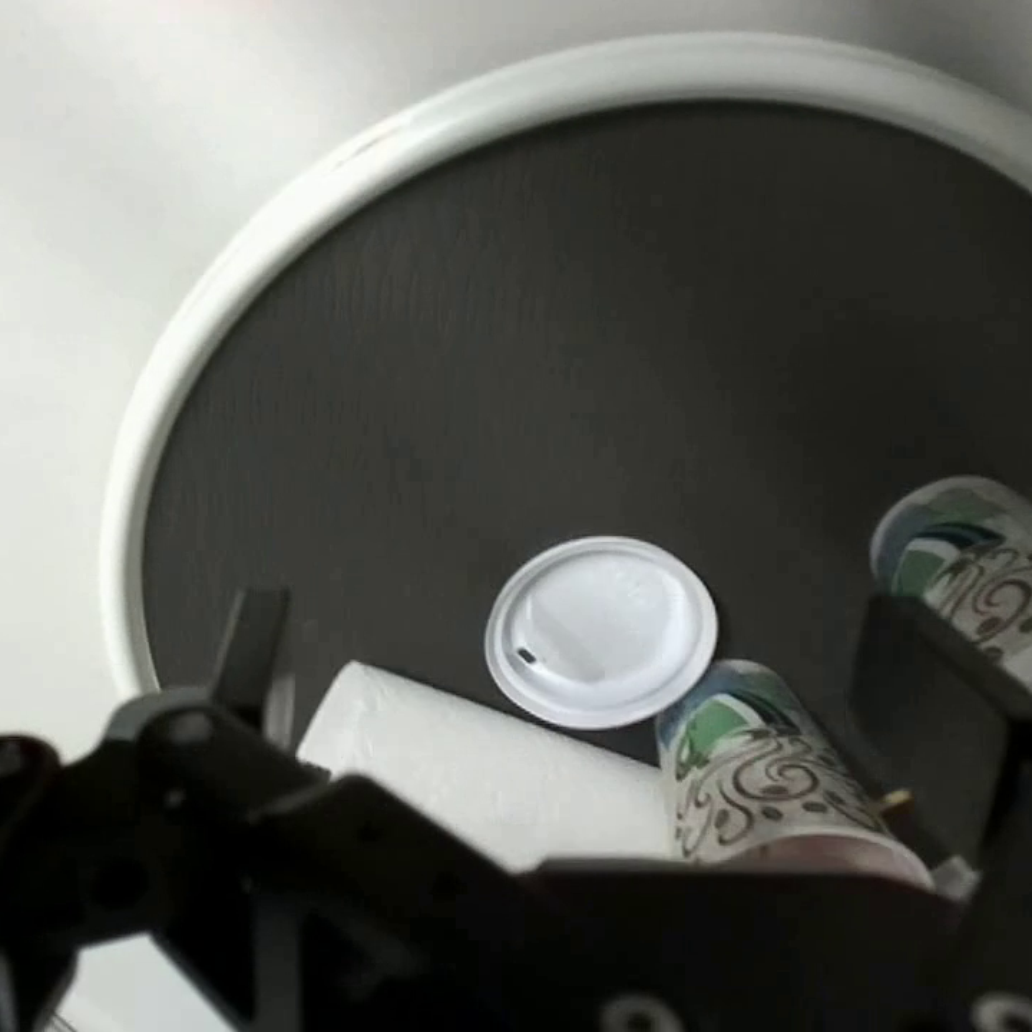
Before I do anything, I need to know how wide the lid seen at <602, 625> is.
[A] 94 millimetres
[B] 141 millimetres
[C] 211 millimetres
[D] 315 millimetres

A

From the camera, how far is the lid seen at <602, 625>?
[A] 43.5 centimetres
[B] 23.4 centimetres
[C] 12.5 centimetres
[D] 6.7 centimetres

A

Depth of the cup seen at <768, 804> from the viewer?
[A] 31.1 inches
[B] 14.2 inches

B

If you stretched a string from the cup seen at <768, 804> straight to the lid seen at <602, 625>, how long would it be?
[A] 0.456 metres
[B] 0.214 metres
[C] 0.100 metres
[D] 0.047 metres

C

